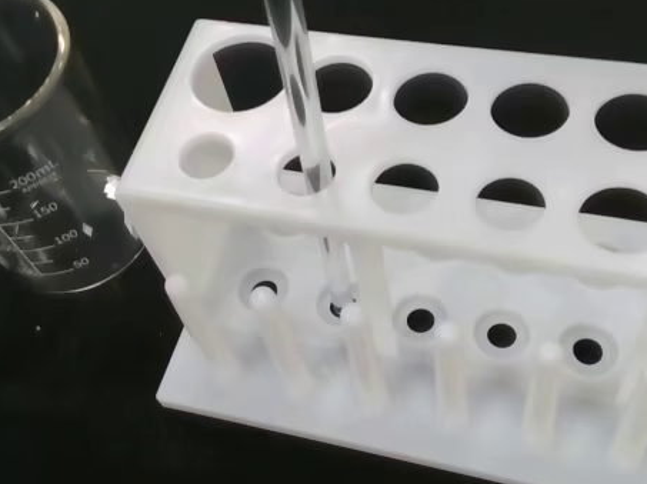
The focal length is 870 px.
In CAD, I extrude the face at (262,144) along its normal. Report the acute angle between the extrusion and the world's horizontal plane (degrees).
89
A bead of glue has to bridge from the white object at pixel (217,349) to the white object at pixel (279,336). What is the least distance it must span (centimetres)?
1.7
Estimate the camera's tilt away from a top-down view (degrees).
33
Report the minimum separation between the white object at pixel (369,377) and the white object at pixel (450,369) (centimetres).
1.7
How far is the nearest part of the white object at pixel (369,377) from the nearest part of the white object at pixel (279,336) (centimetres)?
1.8
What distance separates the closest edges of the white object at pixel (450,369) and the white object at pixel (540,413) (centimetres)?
1.7
